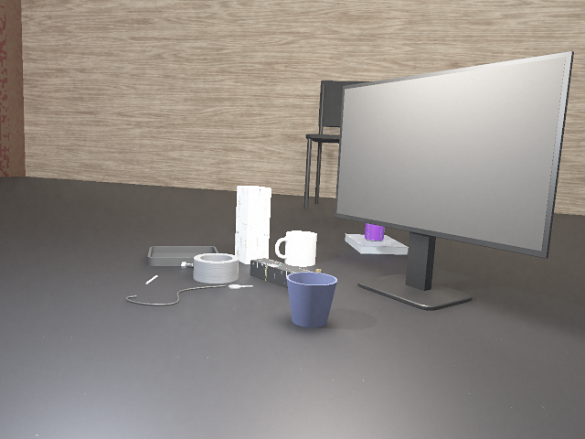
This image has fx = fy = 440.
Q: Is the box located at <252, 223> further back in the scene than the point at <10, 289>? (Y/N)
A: Y.
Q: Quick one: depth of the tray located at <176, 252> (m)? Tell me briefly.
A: Roughly 1.30 metres.
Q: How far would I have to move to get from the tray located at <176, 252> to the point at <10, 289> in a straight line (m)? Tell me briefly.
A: They're about 0.46 metres apart.
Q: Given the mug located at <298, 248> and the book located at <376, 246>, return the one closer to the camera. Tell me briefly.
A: Pretty sure it's the mug.
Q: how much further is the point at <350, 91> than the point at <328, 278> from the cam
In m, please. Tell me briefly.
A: That's about 0.34 metres.
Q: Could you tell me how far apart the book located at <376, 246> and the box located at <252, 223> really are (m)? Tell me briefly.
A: About 0.46 metres.
